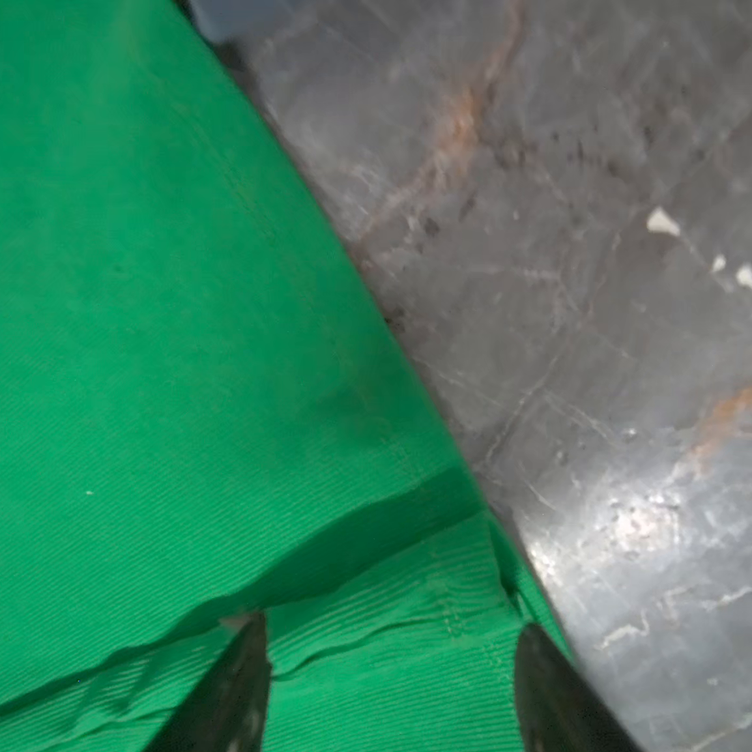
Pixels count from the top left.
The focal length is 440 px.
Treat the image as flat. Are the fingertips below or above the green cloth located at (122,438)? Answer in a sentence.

In the image, the fingertips are below the green cloth located at (122,438).

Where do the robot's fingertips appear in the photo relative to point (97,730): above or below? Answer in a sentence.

In the photo, the robot's fingertips are above point (97,730).

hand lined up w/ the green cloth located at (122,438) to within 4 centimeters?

No

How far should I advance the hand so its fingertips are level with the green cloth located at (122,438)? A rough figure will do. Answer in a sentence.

Along where the gripper points, the separation between its tips and the green cloth located at (122,438) is 6 centimeters.

